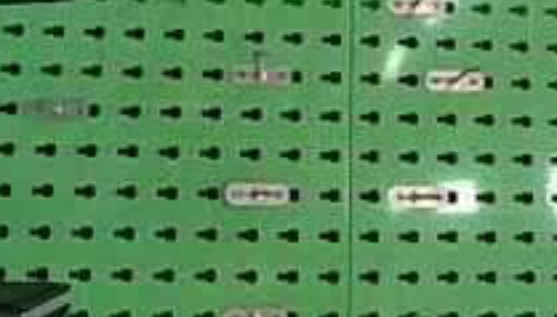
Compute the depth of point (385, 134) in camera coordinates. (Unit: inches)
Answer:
30.6
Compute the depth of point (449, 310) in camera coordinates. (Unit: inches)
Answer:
29.8
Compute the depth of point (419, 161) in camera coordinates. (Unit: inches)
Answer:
30.5
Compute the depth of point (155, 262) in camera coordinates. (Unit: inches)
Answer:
30.1
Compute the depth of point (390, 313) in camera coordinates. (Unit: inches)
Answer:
29.9
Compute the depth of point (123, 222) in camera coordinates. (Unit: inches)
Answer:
30.3
